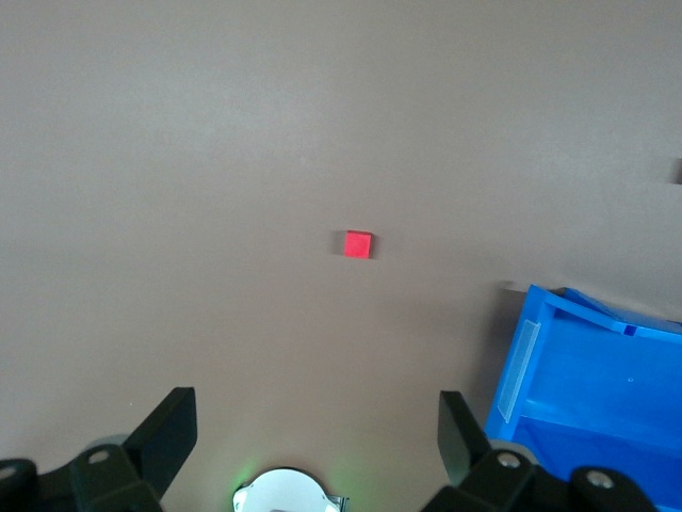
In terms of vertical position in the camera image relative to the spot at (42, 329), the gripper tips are further down.
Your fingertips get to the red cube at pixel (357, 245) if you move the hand 3 cm right, 4 cm up and 45 cm forward.
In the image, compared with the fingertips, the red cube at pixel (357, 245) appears higher.
